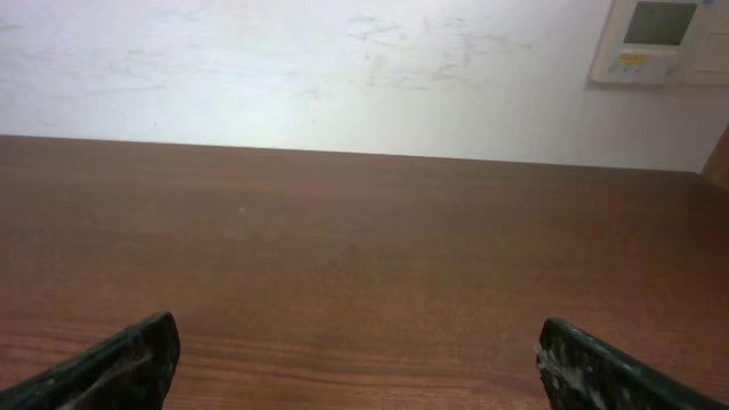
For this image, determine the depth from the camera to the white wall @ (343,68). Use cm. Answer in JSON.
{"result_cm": 55.9}
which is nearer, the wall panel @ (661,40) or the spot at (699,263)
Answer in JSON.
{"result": "spot at (699,263)"}
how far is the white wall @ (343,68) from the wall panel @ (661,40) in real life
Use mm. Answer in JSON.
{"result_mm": 452}
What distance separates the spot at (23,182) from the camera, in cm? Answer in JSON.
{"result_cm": 49.1}
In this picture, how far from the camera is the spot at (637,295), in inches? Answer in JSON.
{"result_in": 14.1}
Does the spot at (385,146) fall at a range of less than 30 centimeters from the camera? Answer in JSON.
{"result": false}
